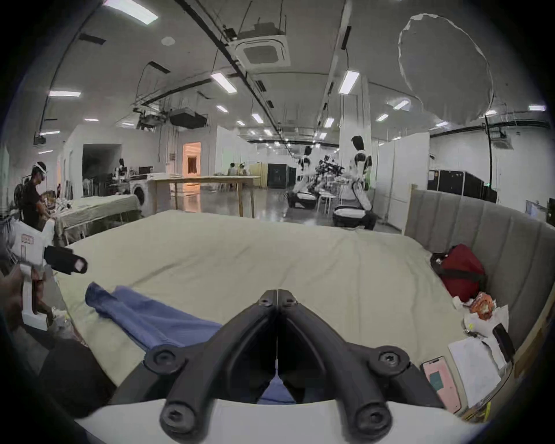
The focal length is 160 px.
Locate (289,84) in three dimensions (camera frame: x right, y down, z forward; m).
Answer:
(0.514, -5.924, 5.442)

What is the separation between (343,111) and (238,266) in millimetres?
6463

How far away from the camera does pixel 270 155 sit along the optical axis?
813.4cm

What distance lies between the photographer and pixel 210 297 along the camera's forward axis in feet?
1.251

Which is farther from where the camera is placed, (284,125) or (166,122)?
(284,125)

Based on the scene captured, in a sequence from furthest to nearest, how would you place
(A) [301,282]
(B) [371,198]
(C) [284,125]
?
(C) [284,125]
(B) [371,198]
(A) [301,282]

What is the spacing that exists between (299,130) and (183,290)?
9.343 metres

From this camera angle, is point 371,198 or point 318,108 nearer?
point 371,198

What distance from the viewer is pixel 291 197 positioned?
12.589 feet

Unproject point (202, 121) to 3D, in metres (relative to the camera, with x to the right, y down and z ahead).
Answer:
(-3.315, -4.453, 5.881)

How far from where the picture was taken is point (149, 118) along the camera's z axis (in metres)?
4.738

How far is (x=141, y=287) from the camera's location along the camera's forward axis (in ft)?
1.159

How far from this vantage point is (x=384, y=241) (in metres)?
0.834

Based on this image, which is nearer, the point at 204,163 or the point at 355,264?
the point at 355,264

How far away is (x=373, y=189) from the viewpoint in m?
3.559

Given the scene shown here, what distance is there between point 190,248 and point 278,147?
8300 millimetres

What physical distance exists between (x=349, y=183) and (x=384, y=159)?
1.526 m

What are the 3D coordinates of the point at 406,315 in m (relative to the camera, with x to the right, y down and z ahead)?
(0.346, 0.249, 0.303)

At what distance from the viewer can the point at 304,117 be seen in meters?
7.795

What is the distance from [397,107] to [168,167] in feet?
36.241

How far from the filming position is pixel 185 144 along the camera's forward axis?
6617mm

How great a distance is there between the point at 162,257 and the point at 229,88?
200.20 inches

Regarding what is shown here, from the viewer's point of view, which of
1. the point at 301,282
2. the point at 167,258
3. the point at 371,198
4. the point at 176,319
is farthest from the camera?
the point at 371,198
